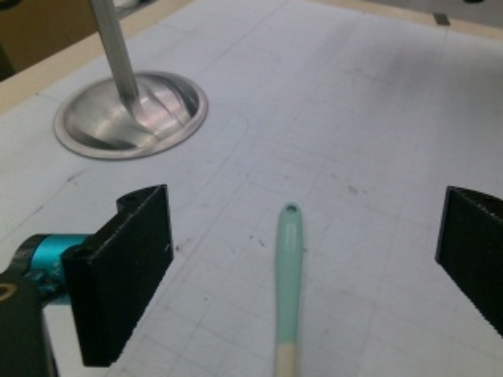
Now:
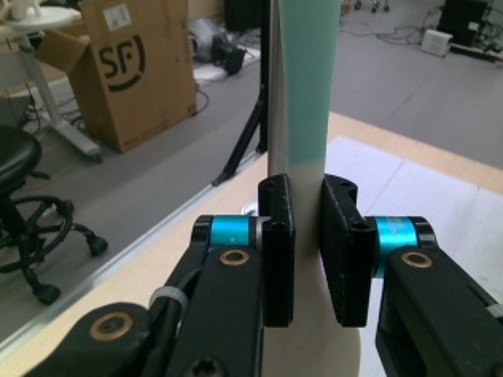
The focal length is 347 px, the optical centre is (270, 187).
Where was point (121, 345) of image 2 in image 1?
on the gripper
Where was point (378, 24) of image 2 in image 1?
out of view
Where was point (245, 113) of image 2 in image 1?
hidden
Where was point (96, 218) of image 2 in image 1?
hidden
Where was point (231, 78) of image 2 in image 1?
[144, 5]
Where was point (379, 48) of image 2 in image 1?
out of view
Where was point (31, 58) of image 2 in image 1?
out of view
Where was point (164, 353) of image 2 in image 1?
on the gripper
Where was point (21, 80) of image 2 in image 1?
out of view
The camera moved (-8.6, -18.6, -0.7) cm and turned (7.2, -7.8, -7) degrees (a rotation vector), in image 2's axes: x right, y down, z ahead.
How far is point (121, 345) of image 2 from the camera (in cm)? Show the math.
In image 1: it moves with the camera, so can't triangulate
Depth by eye ≈ 4.9 cm
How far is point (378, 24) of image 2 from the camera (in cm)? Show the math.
In image 1: out of view, so can't triangulate
Depth by eye ≈ 355.9 cm
